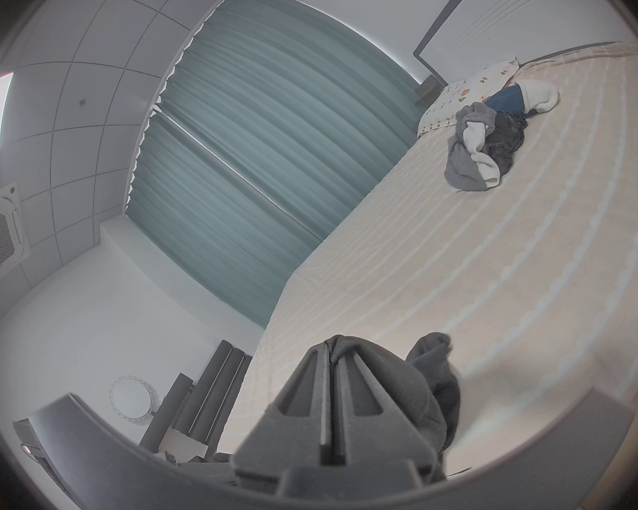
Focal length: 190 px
please estimate depth for pixel column 418, row 95
(1) 564 mm
(2) 1162 mm
(3) 274 mm
(4) 133 mm
2
Which sits in front relative to the camera, pixel column 233, row 89 or pixel column 477, row 374?
(1) pixel column 233, row 89
(2) pixel column 477, row 374
2
Has pixel column 472, row 394 got more than 350 mm of space between it and the camera?
(1) Yes
(2) No
2
What's the depth to pixel column 378, row 242?
(1) 1384 mm
(2) 653 mm
2
Estimate depth: pixel column 210, row 311.
(1) 3613 mm
(2) 2214 mm
2
From this vantage point, how far off is pixel column 246, row 125?
(1) 314 mm
(2) 671 mm
(3) 1437 mm
3
